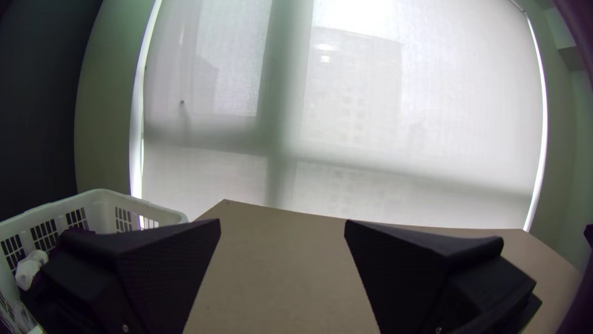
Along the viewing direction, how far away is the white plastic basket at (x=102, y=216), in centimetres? 49.7
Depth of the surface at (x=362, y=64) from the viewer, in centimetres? 53.0
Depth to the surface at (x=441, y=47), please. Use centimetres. 46.8
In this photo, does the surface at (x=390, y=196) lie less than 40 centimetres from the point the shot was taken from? no
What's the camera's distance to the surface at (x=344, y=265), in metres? 0.335
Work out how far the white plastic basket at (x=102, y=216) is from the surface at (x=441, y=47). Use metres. 1.249
